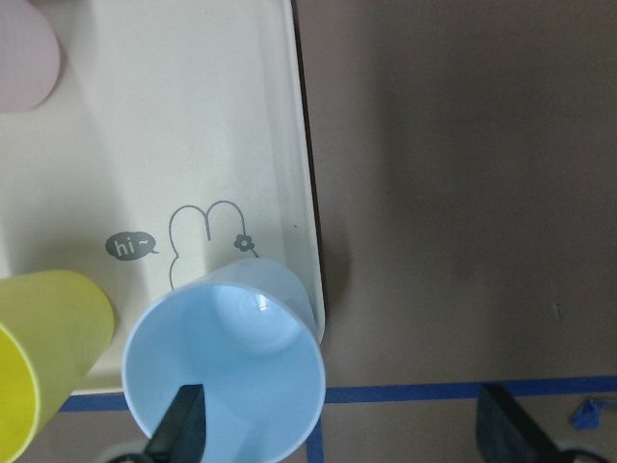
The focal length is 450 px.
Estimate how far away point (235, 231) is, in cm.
24.0
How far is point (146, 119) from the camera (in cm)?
23.2
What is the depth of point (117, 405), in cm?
26.4
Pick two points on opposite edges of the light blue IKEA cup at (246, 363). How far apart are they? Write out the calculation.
True size ≈ 7.6 cm
Edges: (123, 386), (319, 350)
Apparent size = √((319 - 123)² + (386 - 350)²) = 199 px
